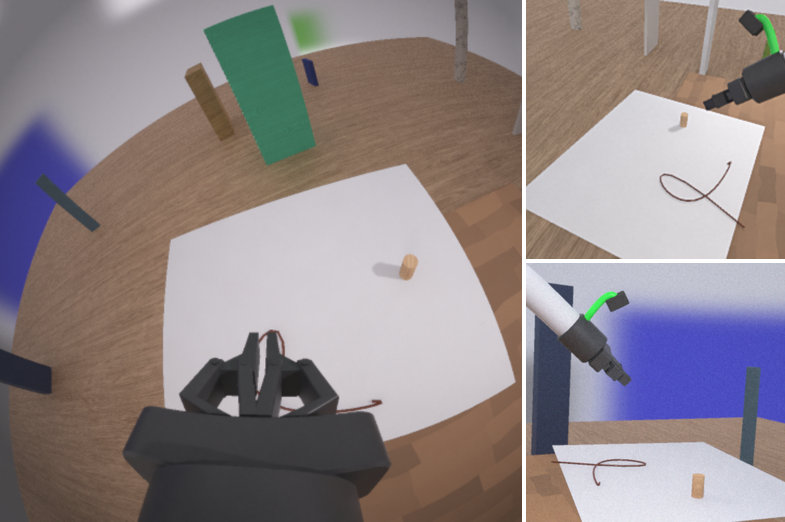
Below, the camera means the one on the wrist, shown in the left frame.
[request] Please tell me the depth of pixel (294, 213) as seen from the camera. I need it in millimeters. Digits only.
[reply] 446
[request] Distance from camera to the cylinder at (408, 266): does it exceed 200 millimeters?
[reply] yes
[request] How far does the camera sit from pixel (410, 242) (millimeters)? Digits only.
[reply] 333
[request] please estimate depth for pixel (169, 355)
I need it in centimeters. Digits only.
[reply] 39.4
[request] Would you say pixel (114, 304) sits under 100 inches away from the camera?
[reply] yes
